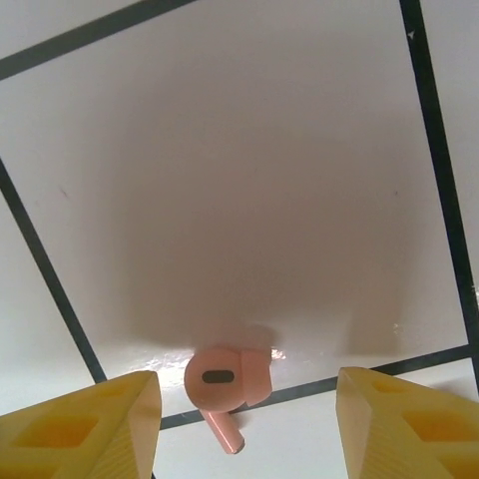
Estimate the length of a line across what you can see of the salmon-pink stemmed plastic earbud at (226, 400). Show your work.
True span ≈ 1.8 cm
Opposite edges: (192, 400), (261, 400)
Span in pixels = 261 − 192 = 69 px
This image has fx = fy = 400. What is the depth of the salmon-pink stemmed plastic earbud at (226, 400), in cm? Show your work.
Distance = focal length × true span / span in pixels = 400 × 1.8 / 69 = 10.4 cm
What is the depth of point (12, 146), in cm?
9.3
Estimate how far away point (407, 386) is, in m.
0.078
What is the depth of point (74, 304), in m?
0.104
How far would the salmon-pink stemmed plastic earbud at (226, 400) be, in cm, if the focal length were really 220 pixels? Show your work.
Distance = focal length × true span / span in pixels = 220 × 1.8 / 69 = 5.7 cm
